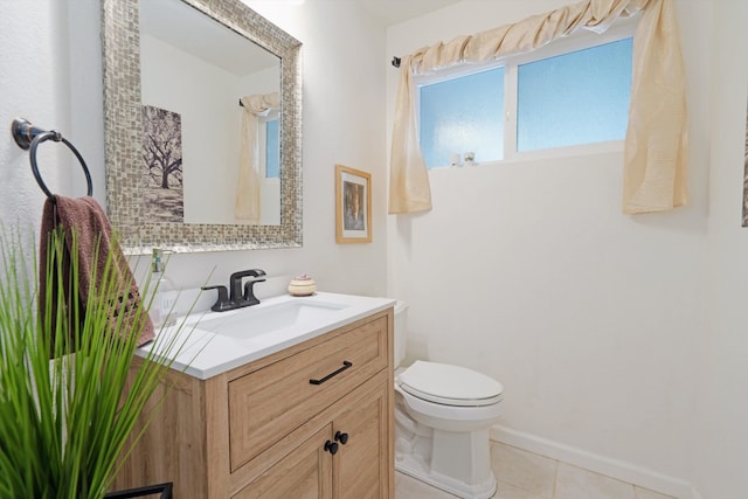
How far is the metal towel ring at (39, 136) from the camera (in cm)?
75.0
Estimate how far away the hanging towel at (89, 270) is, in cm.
70.8
